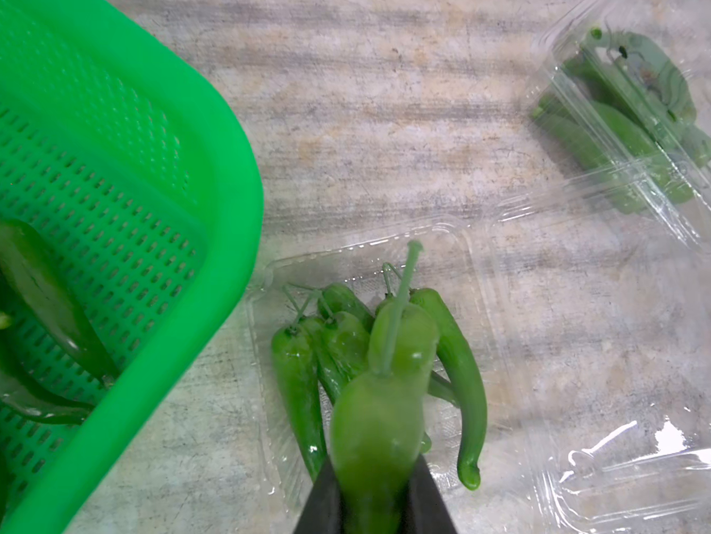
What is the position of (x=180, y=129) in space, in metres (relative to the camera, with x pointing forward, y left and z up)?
(0.153, 0.072, 0.053)

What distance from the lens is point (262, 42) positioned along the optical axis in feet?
0.841

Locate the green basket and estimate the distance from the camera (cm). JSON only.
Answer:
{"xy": [232, 182], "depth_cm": 14.1}

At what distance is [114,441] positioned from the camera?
0.393 ft

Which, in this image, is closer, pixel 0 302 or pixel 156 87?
pixel 156 87

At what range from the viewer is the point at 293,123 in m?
0.249

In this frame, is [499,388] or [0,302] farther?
[499,388]

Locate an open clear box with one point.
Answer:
(469, 277)

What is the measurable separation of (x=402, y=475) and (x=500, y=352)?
0.183 metres

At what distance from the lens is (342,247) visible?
0.239 meters

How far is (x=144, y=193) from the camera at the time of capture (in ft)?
0.737

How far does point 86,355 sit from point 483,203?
255 millimetres

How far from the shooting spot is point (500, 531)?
0.722 ft

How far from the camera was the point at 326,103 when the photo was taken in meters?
0.254

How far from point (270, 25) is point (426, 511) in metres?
0.289

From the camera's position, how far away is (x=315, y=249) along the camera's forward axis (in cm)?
23.7

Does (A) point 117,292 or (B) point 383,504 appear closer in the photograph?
(B) point 383,504

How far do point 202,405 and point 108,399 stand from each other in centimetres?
9.7

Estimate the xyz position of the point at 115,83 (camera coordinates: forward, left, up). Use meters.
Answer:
(0.159, 0.102, 0.073)
